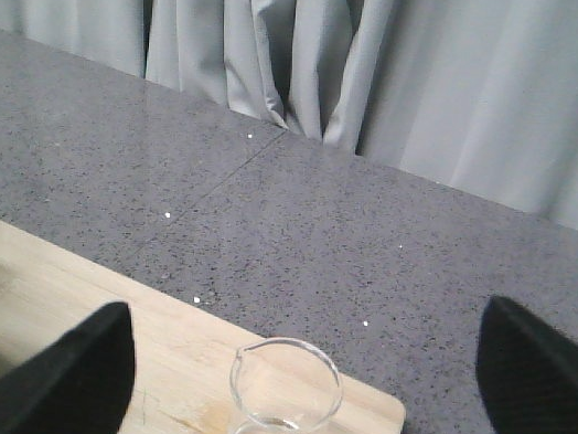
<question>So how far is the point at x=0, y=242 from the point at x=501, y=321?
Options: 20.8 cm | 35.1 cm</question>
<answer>35.1 cm</answer>
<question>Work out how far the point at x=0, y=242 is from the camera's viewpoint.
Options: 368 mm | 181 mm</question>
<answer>368 mm</answer>
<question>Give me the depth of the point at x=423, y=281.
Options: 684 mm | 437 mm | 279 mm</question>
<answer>437 mm</answer>
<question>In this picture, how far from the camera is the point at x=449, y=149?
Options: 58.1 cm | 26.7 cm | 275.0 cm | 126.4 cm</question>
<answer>58.1 cm</answer>
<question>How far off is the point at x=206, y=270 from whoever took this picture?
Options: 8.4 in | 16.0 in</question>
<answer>16.0 in</answer>
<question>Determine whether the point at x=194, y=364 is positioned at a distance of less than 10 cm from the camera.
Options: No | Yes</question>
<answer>No</answer>
